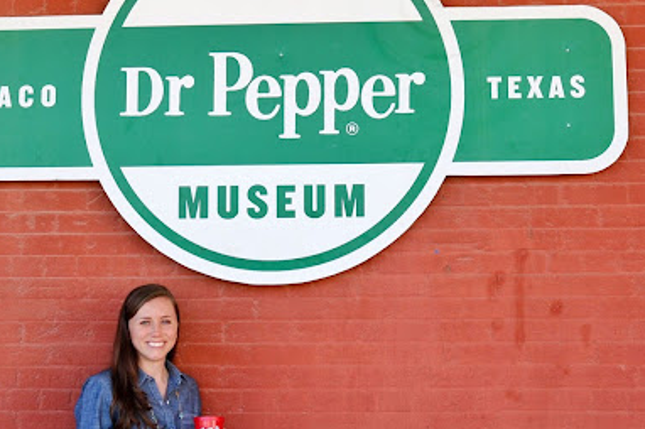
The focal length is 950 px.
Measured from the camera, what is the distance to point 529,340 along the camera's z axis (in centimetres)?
365

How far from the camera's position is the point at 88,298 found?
12.1 ft

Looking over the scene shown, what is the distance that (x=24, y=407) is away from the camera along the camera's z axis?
367 centimetres

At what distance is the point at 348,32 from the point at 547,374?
1.52 meters

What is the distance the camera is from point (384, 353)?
3.65m

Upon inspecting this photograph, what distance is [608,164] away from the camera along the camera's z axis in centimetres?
366

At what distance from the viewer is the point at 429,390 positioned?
363 cm

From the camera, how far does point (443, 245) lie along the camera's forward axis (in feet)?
12.1

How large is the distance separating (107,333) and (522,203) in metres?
1.69

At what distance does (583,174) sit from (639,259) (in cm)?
38

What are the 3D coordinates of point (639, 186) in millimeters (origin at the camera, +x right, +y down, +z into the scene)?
(1213, -107, 3690)

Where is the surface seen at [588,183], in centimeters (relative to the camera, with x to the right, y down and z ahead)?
(102, -12, 369)

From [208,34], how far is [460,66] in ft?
3.27

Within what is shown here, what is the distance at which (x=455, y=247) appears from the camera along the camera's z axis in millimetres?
3679

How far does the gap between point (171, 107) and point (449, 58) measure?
3.63 ft

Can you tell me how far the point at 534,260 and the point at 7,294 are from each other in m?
2.06

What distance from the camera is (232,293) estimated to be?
368 cm

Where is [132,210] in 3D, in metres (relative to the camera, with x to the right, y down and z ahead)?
(-0.74, -0.02, 3.67)
